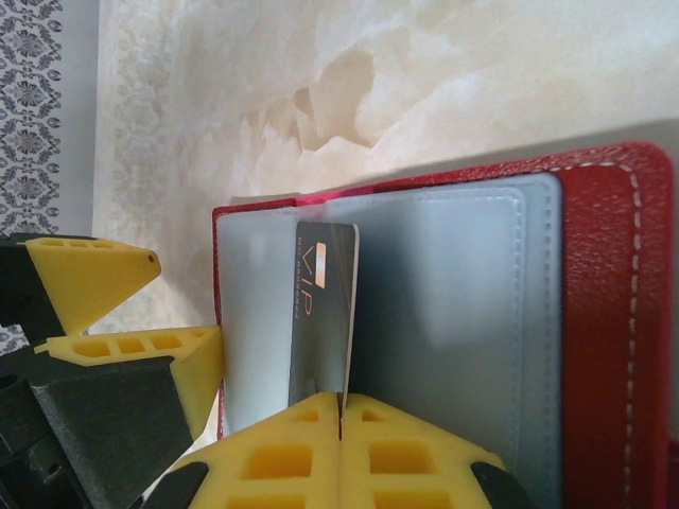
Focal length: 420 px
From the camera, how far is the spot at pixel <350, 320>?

9.2 centimetres

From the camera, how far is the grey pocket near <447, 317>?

8.6 centimetres

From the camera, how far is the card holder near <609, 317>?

6.3 centimetres

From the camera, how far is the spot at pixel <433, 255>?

8.9 centimetres

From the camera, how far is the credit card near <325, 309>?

10.4 centimetres

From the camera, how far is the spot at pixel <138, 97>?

32.7 centimetres

